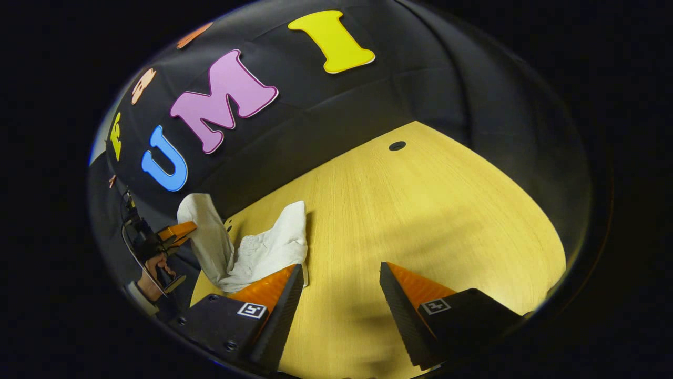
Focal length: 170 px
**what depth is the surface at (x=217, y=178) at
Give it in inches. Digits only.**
24.0

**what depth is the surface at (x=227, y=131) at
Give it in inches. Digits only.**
18.8

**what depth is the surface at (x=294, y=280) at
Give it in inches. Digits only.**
4.6

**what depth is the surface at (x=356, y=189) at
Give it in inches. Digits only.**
17.8

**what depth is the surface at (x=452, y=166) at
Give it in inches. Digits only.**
12.7

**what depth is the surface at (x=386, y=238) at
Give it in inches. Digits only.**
11.4

